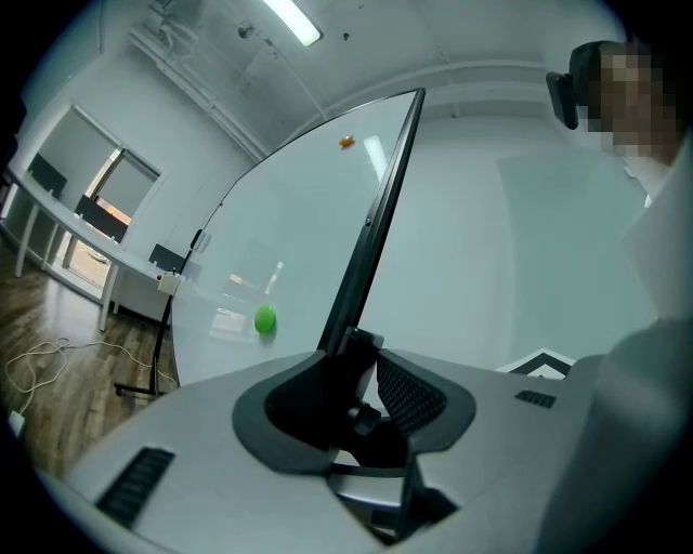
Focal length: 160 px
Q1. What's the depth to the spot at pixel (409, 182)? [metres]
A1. approx. 1.110 m

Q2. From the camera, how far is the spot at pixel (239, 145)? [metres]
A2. approx. 1.871 m

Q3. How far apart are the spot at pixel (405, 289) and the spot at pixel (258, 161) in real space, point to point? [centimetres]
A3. approx. 285.9 cm

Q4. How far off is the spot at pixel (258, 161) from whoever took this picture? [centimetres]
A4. approx. 210.2 cm

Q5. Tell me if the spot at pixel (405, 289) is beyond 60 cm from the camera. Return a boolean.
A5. true

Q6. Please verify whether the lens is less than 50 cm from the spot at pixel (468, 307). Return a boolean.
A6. false

